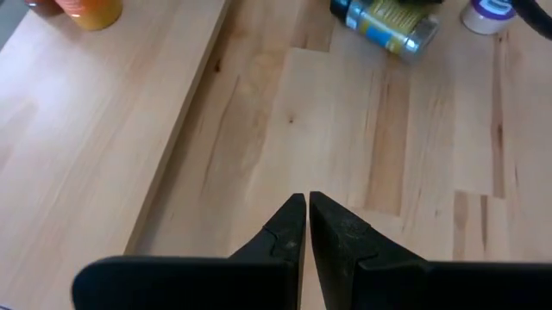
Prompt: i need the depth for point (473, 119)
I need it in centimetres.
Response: 26.7

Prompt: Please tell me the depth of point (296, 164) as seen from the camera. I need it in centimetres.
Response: 26.0

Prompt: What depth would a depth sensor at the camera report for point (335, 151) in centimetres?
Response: 26.2

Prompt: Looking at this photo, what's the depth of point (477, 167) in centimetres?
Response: 25.1

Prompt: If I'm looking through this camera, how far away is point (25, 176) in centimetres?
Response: 22.0

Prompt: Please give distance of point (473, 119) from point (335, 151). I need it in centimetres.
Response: 13.9

